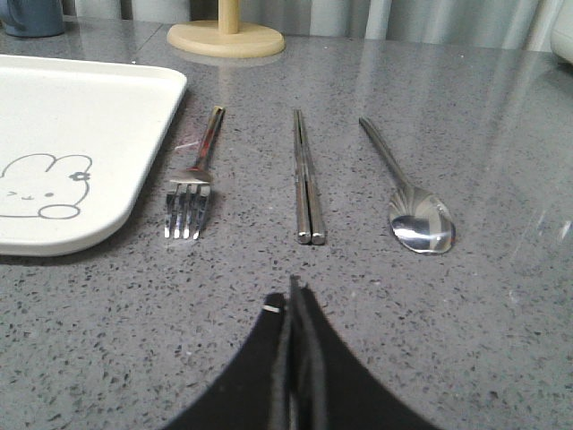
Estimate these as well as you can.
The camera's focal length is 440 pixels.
The camera is separated from pixel x=480, y=305 by 0.204 meters.
The segment joining pixel x=388, y=329 and pixel x=478, y=206 has a length of 0.132 meters.
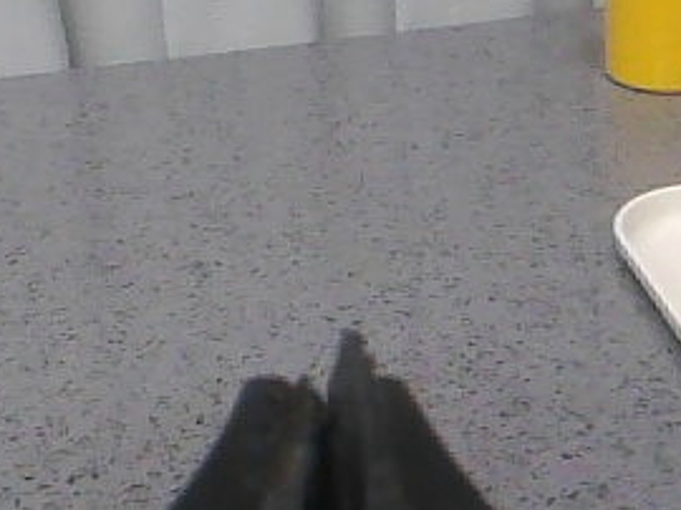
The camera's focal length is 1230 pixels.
The camera is separated from pixel x=654, y=284 by 0.441 meters.
The segment joining pixel x=41, y=407 and pixel x=46, y=16 has a length of 0.340 meters.
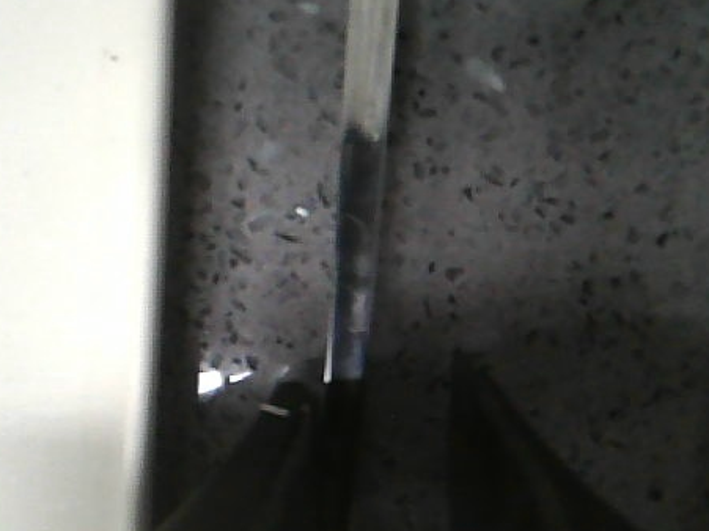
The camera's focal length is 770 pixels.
The camera is separated from pixel x=219, y=473 by 0.088 meters.
The segment joining pixel x=384, y=530 and pixel x=172, y=104 has a length of 0.078 meters.
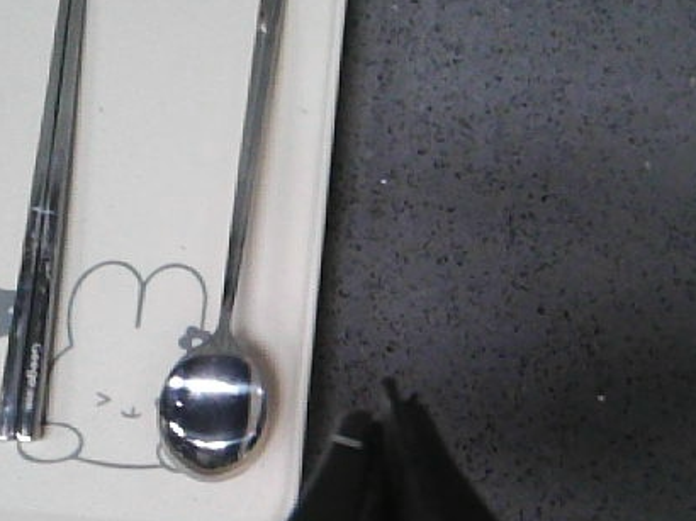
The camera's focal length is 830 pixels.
The camera is separated from pixel x=263, y=408 by 0.286 meters.
The segment joining pixel x=613, y=129 and pixel x=661, y=209 has a length of 0.034 meters.
